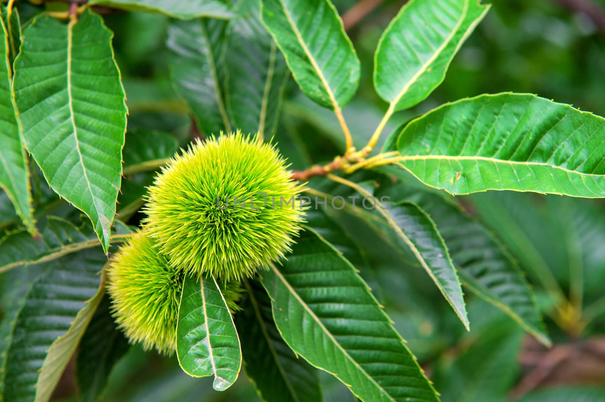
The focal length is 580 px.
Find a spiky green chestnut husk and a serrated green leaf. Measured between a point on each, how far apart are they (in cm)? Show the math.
Spiky green chestnut husk: pixel (215, 211), depth ≈ 21.2 cm
Serrated green leaf: pixel (73, 112), depth ≈ 22.4 cm
Offset in the image plane ≈ 6.8 cm
Depth offset = 22.4 - 21.2 = 1.2 cm
Total distance = √(offset in the image plane² + depth offset²) = √(6.8² + 1.2²) = 6.9 cm
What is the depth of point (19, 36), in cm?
24.0
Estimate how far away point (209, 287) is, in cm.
21.5
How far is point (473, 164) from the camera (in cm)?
22.2
